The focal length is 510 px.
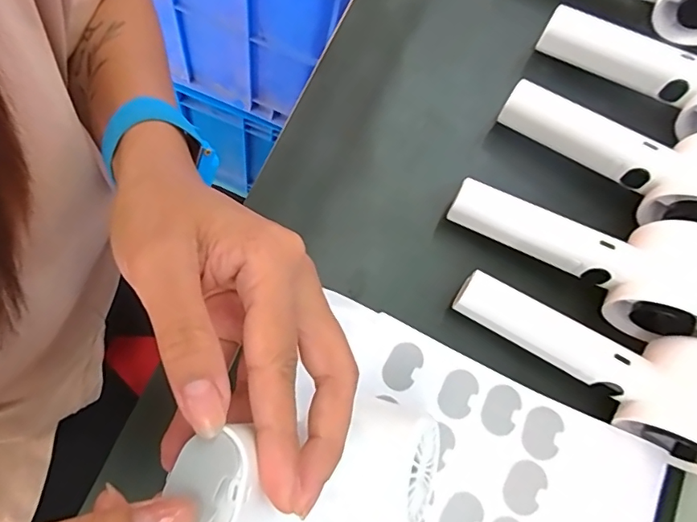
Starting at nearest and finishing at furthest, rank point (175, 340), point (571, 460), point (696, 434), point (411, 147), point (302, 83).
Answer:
point (175, 340) → point (696, 434) → point (571, 460) → point (411, 147) → point (302, 83)

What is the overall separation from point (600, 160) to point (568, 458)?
0.18 meters

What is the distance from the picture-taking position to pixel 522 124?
0.36m

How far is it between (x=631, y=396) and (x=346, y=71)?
0.27 meters

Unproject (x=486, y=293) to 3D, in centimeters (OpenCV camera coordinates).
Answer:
(7.8, 1.9, 31.2)

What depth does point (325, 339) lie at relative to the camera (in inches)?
7.18

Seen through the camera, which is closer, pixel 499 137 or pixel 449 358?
pixel 449 358

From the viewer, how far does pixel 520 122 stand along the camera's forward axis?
1.184 feet

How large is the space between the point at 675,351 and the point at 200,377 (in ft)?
0.88

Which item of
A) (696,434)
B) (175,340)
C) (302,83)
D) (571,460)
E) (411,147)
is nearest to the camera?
(175,340)

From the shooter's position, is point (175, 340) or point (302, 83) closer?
point (175, 340)

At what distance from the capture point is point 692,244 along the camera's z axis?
0.31 meters

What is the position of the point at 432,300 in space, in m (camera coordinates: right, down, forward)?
(0.051, 0.025, 0.330)

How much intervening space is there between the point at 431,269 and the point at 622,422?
0.13m

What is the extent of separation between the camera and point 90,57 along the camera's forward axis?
0.844ft

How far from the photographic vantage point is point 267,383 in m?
0.16

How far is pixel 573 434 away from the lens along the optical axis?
314mm

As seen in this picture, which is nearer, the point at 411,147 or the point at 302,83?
the point at 411,147

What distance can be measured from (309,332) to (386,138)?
21.4 cm

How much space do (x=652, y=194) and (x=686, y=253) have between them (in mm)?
49

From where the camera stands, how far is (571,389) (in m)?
0.32

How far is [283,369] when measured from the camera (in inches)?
6.28

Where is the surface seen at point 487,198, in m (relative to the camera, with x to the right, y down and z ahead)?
(0.083, -0.038, 0.326)
